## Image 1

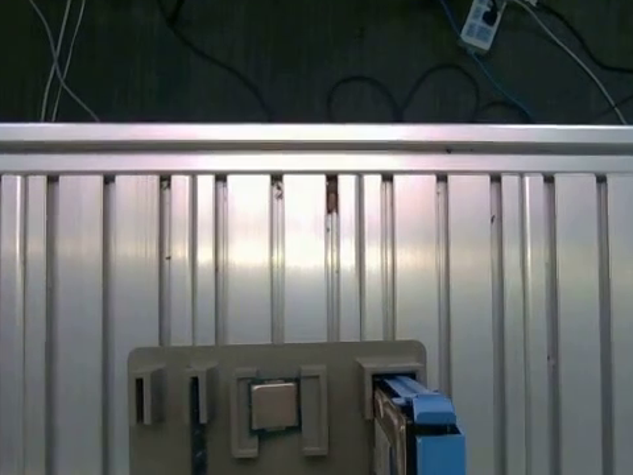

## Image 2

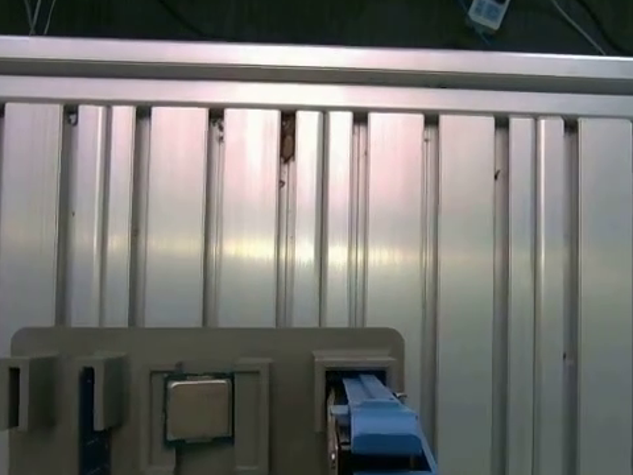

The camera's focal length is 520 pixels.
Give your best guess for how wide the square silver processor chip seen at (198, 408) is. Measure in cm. 3.2 cm
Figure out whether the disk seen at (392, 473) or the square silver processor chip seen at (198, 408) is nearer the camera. the disk
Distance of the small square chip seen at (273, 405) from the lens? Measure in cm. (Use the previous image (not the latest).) 35.3 cm
